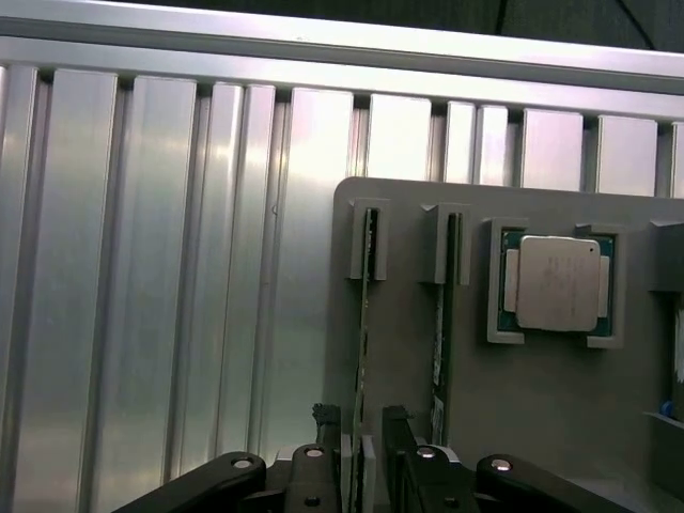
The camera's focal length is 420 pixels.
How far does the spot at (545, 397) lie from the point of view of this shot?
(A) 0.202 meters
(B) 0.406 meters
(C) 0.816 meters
(A) 0.202 meters
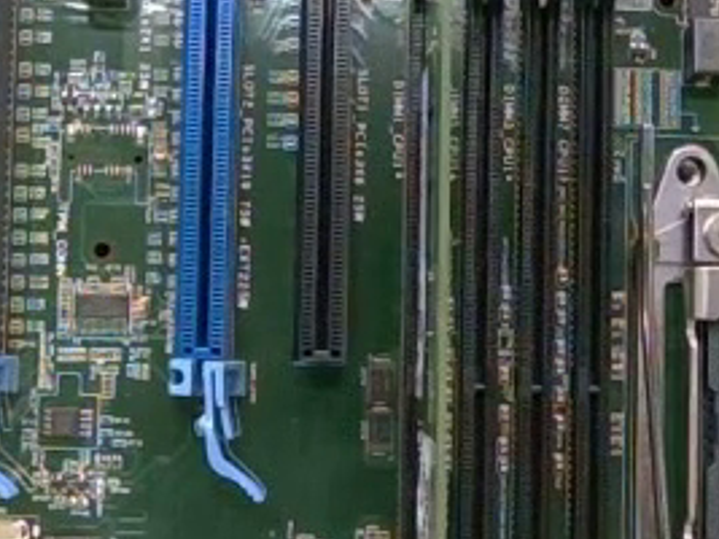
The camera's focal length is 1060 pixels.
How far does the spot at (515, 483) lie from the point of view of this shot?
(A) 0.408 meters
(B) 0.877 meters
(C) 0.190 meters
(C) 0.190 meters
